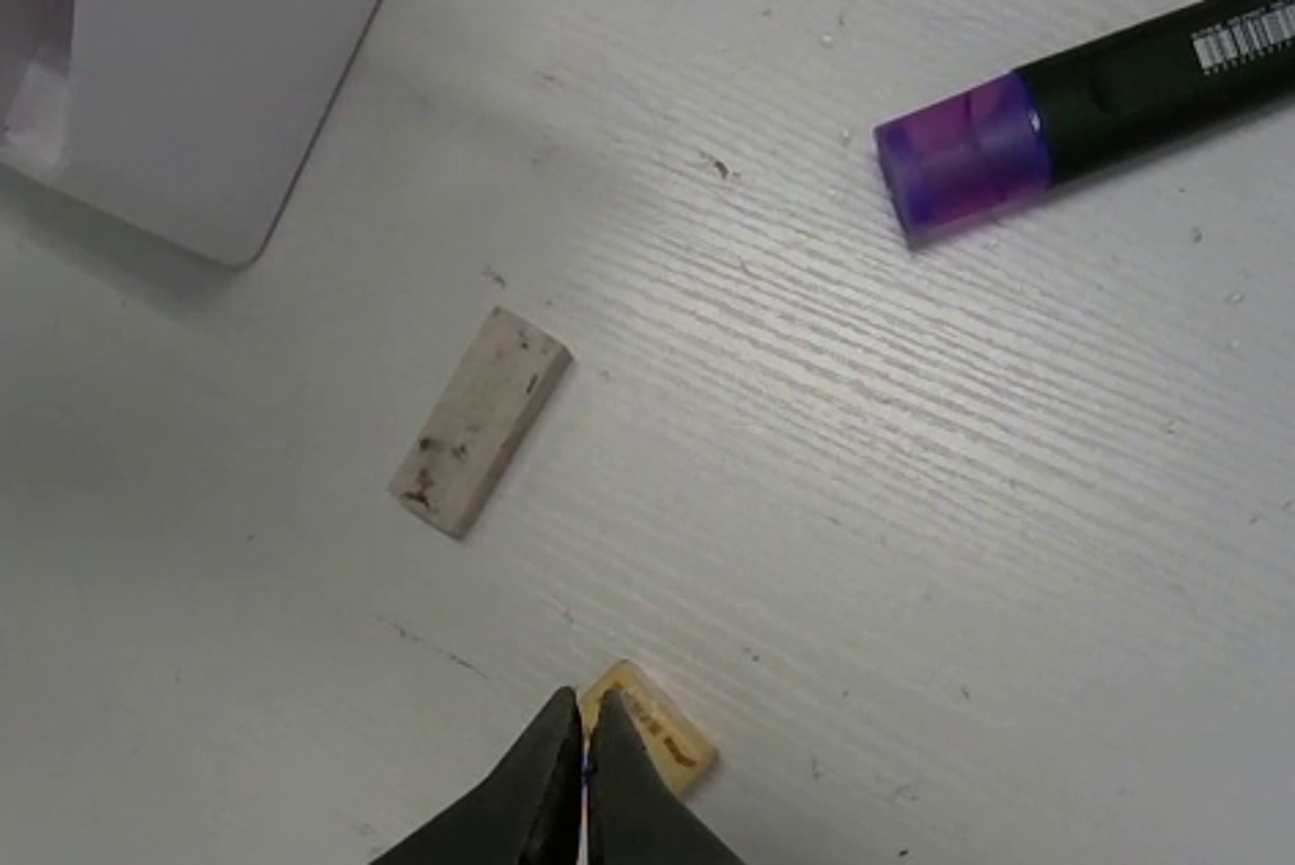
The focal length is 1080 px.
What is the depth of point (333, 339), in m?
0.28
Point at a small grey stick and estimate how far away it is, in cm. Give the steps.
Position in the image: (481, 416)
Edges: (420, 520), (537, 328)
Apparent size = sqrt((537 - 420)^2 + (520 - 328)^2) = 225 px
Real size: about 5.5 cm
Distance from the camera = focal length * real size / apparent size = 1080 * 5.5 / 225 = 26.4 cm
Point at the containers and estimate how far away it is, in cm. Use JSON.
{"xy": [207, 72], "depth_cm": 23.7}
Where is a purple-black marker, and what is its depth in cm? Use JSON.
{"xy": [1126, 83], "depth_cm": 22.8}
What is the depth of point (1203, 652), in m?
0.24
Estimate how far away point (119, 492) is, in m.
0.30
